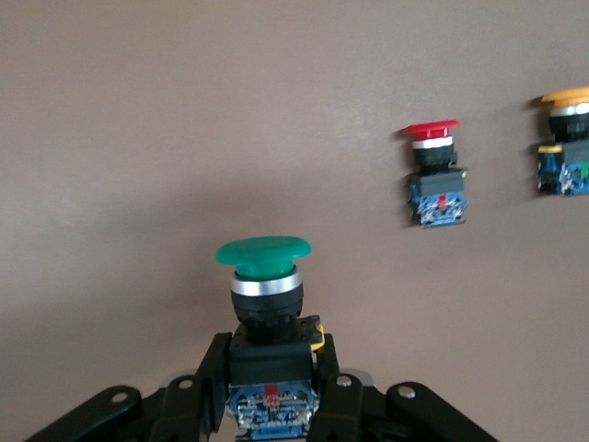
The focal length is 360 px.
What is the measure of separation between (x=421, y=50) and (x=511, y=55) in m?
0.070

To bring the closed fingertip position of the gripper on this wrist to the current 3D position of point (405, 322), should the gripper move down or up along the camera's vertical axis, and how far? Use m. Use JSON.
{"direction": "down", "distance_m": 0.028}

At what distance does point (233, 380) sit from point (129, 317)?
0.211 meters

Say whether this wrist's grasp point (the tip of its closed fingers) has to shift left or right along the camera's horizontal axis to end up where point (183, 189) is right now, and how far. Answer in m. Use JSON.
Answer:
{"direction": "left", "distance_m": 0.081}

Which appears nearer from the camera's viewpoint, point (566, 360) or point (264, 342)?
point (264, 342)

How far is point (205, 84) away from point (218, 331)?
20.6 cm

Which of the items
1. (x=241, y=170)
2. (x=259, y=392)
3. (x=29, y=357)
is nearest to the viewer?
(x=259, y=392)

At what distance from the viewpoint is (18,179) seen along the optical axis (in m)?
0.288

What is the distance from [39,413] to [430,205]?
0.387 m

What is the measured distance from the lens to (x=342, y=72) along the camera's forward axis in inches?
10.82

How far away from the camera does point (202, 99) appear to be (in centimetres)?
27.8

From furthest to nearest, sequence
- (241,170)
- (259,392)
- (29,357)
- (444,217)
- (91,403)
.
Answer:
(29,357) > (241,170) > (444,217) > (259,392) > (91,403)

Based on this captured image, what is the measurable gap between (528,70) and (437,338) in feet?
0.759

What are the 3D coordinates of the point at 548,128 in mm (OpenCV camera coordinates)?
(202, -75, 282)

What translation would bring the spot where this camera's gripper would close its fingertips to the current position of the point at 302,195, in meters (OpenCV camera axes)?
(0.015, -0.082, 0.127)

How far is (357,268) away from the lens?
302mm

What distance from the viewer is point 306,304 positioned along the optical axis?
1.007 ft

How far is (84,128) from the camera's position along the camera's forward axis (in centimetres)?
28.1

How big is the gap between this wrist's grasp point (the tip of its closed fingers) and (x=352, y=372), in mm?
39

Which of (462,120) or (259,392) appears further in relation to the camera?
(462,120)

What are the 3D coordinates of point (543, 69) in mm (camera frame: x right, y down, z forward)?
(193, -119, 275)

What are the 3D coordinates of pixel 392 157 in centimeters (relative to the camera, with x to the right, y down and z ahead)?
(7.7, -5.2, 28.6)

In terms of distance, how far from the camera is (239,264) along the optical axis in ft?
0.455

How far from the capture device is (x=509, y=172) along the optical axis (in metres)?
0.289

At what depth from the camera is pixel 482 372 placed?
0.319 meters

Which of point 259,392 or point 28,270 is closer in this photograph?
point 259,392

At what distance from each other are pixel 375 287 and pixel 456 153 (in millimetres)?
126
